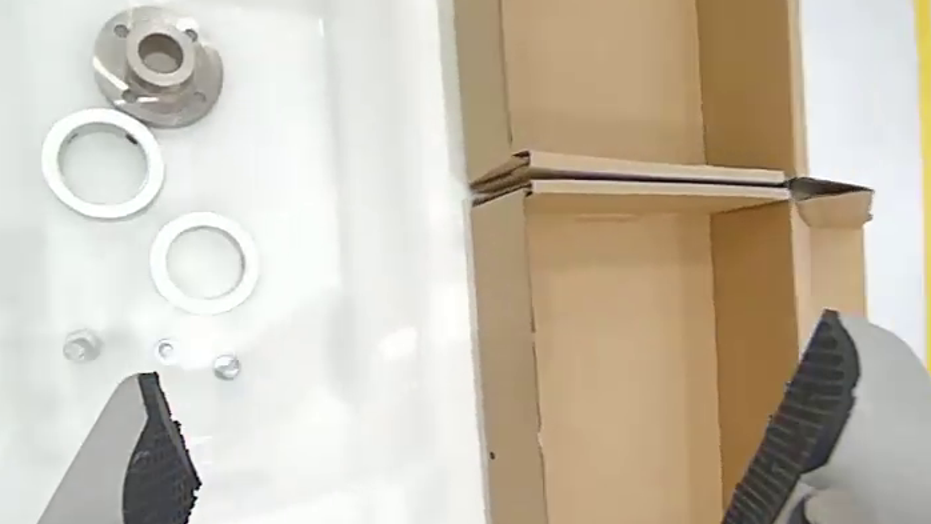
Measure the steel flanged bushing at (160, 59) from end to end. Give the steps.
Real span ≈ 5.4 cm
Opposite edges: (132, 116), (182, 16)
Span in the image = √((182 − 132)² + (116 − 16)²) = 112 px
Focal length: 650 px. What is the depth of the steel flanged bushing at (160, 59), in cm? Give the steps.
Depth = focal length × real span ÷ span in the image = 650 × 5.4 ÷ 112 = 31.3 cm
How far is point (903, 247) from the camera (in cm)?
175.2
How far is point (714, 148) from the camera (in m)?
0.474
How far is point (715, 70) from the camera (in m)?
0.469
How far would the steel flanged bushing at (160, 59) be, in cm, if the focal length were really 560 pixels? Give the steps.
Depth = focal length × real span ÷ span in the image = 560 × 5.4 ÷ 112 = 27.0 cm
